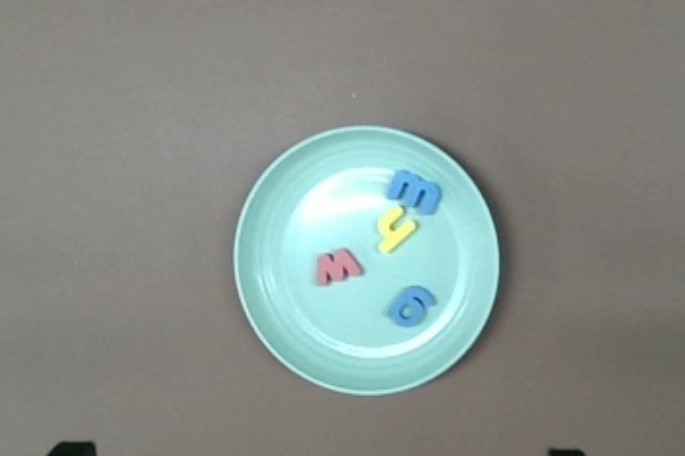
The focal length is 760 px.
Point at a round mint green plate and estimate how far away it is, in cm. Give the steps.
Pixel: (276, 310)
Edges: (366, 126), (366, 394)
Size in pixels = 394 − 126 = 268 px
Physical size ≈ 20.1 cm
Distance = focal length × physical size / size in pixels = 760 × 20.1 / 268 = 57.0 cm
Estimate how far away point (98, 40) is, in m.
0.626
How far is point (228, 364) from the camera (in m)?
0.611
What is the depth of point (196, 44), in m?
0.610
